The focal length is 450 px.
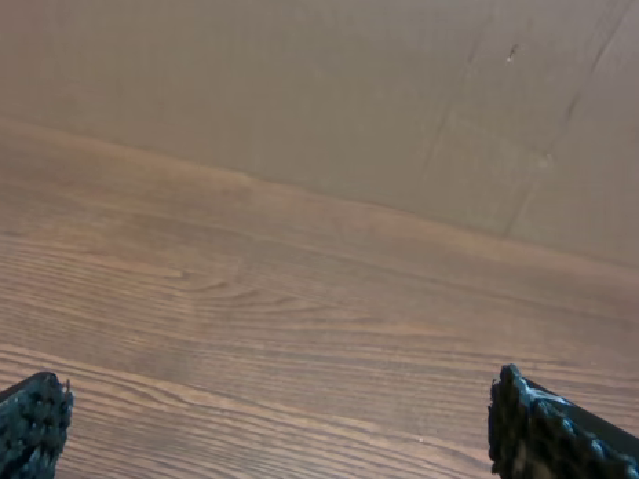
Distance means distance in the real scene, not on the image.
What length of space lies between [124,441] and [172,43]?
18.51 inches

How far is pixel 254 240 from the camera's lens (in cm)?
47.1

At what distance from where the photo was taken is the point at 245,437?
10.70 inches

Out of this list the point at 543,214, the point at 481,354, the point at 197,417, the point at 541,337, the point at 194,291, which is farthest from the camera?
the point at 543,214

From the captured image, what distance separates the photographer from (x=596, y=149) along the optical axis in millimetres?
600

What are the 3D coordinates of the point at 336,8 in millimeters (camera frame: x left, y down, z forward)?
(-19, -270, 524)

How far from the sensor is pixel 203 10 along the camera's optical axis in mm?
524

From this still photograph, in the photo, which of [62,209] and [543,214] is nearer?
[62,209]

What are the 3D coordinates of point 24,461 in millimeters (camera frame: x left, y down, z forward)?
(55, 41, 78)

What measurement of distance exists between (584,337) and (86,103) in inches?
25.81

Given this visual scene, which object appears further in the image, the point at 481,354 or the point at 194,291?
the point at 481,354

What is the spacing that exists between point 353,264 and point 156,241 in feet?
0.669

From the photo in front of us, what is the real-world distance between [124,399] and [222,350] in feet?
0.255

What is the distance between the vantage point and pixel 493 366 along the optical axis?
396mm

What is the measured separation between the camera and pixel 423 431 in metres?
0.315

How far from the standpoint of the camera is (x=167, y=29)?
0.534 meters

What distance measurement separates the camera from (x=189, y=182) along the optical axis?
54.8cm

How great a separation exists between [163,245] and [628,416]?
42.9 centimetres

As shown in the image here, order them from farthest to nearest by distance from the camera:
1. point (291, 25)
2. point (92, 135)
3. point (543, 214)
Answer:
point (543, 214) → point (92, 135) → point (291, 25)

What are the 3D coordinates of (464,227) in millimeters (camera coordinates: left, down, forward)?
(-202, -16, 646)

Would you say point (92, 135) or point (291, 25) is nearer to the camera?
point (291, 25)

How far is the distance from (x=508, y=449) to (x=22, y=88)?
690mm

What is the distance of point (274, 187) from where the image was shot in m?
0.600
